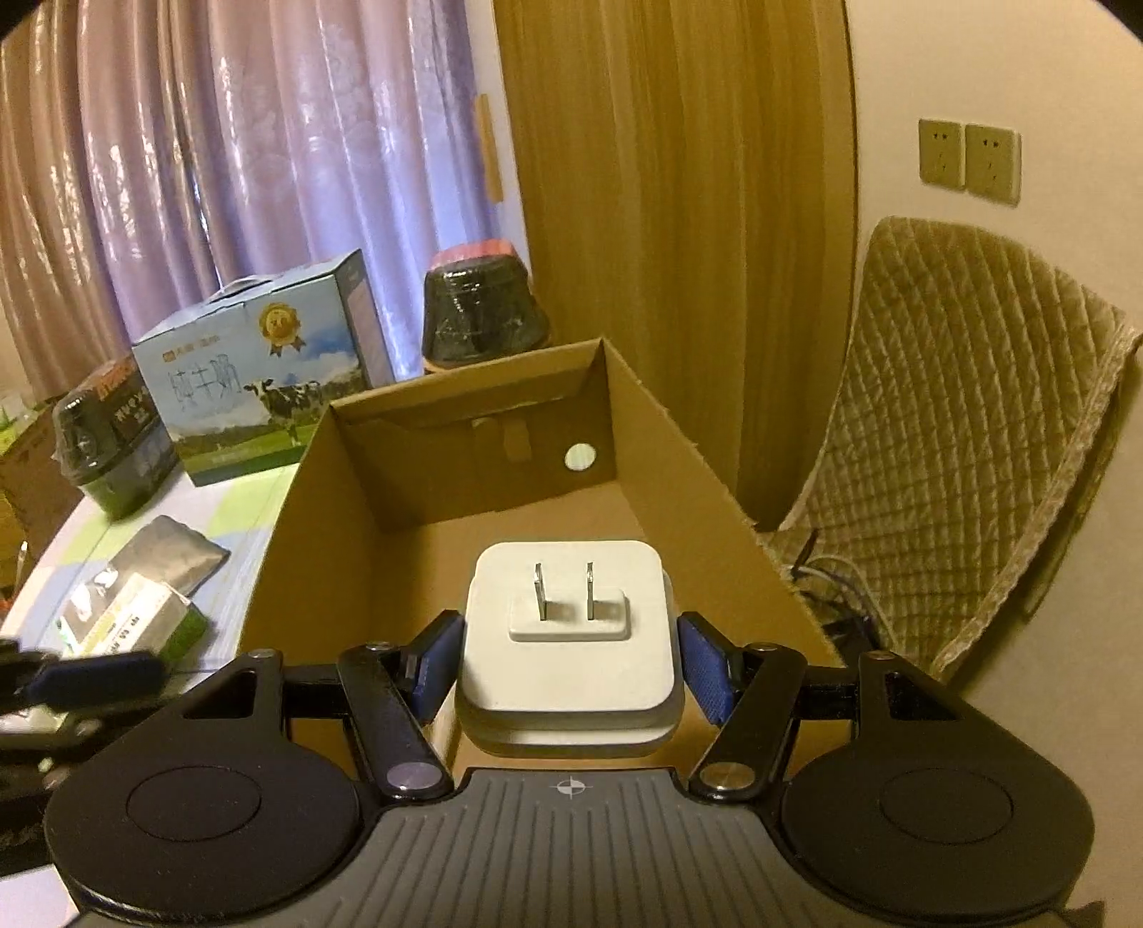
If a vertical line swept across the image from right to left, which would it hit last: the white plug charger or the cow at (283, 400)?
Answer:
the cow
Suppose the image is cut down the middle and the two halves trade places. Would the cow then sit in the left-hand half?
Answer:
no
Would `dist(the white plug charger) < dist(the cow)` evaluate to true, with dist measured from the camera?
Answer:
yes
If they were matching objects, which would take up more pixels in this wrist-camera shot, the cow or the white plug charger?
Answer:
the white plug charger
Scanning this image right to left, as in Arabic, would you reach the cardboard box at (243, 372) before or after the centre?
Answer:
after
